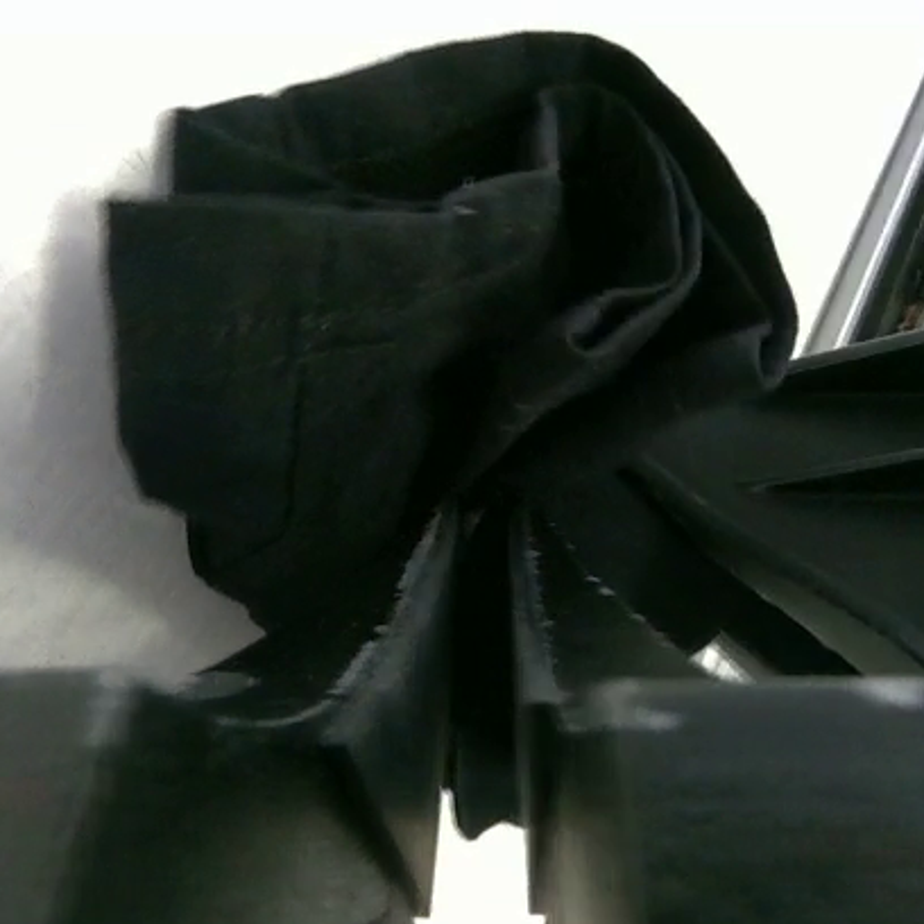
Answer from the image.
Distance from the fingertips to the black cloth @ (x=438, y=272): 5.2 centimeters.
